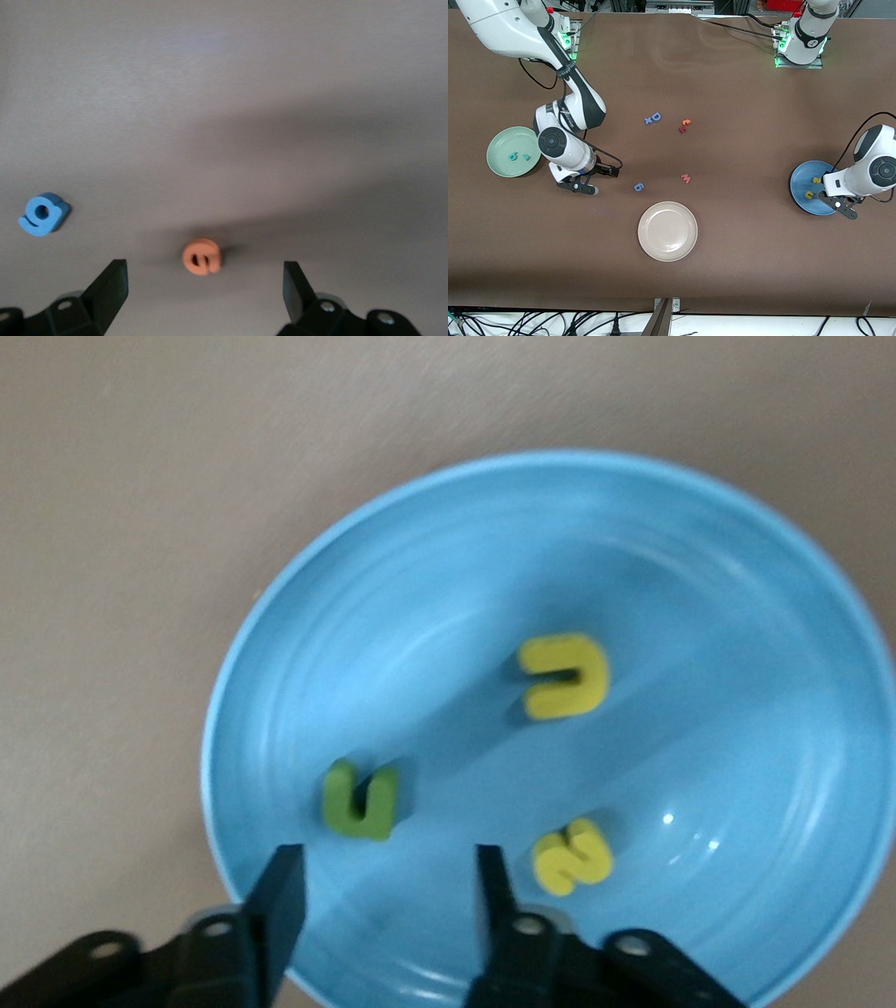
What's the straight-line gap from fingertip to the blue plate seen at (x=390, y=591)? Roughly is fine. 0.08 metres
